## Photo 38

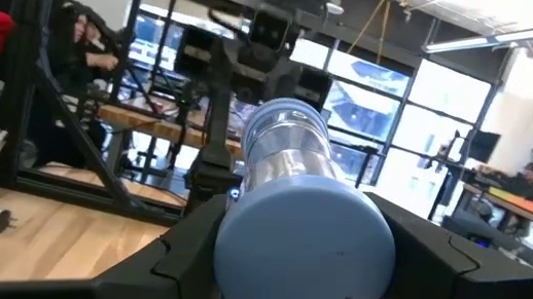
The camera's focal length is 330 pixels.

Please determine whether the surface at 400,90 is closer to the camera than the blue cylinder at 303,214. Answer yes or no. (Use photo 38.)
no

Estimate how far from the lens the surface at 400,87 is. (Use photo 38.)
approximately 4.53 m

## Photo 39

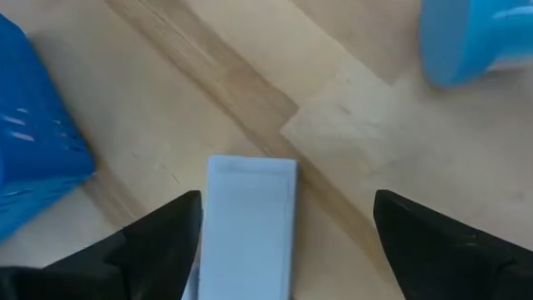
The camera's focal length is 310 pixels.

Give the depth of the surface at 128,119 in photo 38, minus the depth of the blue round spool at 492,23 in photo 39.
1.48 m

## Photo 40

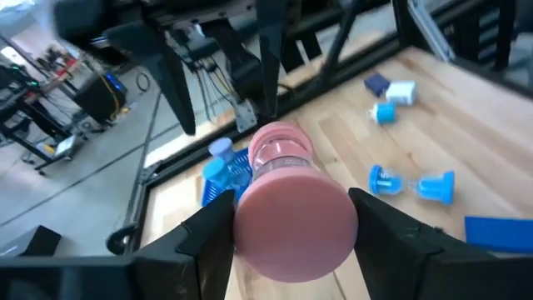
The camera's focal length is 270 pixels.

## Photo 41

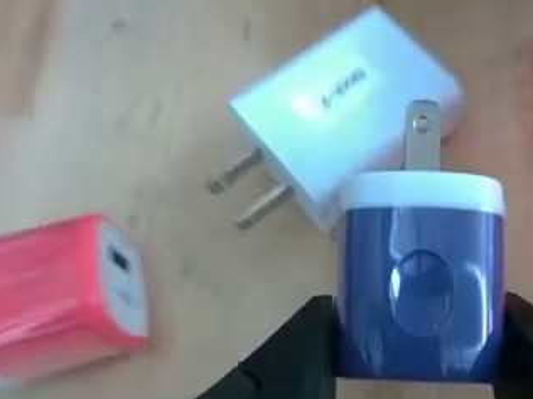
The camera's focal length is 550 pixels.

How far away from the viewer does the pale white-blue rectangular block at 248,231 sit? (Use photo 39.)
approximately 0.11 m

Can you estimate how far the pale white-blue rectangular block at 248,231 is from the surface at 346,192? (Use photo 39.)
approximately 0.04 m

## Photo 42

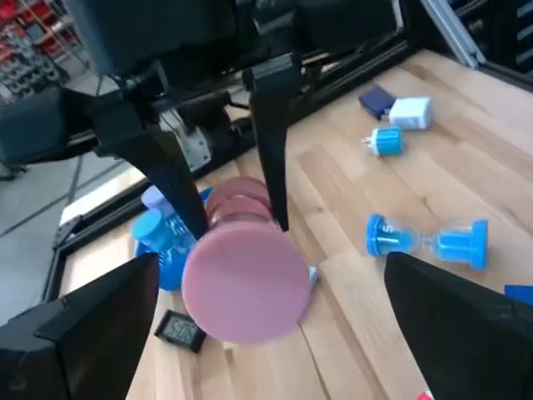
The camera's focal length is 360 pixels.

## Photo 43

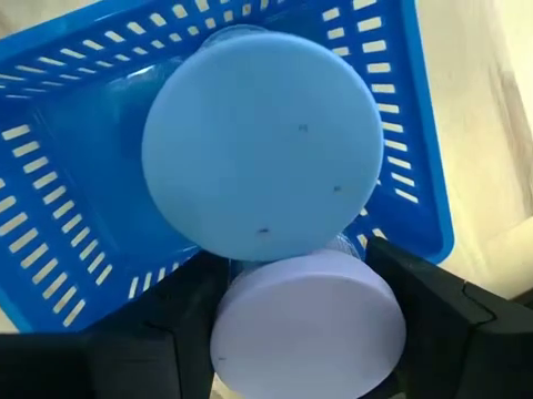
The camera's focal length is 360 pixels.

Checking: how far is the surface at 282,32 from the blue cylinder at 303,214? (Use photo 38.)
approximately 0.37 m

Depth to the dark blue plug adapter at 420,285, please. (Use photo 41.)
approximately 0.08 m

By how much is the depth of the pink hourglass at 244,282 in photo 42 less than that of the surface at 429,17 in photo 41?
0.05 m

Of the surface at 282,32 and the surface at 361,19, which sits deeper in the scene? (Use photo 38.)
the surface at 361,19

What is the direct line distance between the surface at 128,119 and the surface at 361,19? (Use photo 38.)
approximately 3.55 m

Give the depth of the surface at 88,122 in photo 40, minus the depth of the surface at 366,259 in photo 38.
4.01 m

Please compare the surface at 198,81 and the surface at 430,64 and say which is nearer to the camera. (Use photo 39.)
the surface at 430,64

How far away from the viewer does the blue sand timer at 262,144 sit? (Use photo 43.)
approximately 0.06 m

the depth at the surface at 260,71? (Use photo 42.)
approximately 0.17 m

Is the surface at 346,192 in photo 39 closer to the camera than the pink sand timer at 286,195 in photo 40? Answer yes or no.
no

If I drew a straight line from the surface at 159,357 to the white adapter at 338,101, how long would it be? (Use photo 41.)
approximately 0.08 m

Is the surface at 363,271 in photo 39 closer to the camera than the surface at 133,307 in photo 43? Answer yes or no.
no

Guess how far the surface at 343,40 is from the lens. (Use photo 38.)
approximately 4.30 m

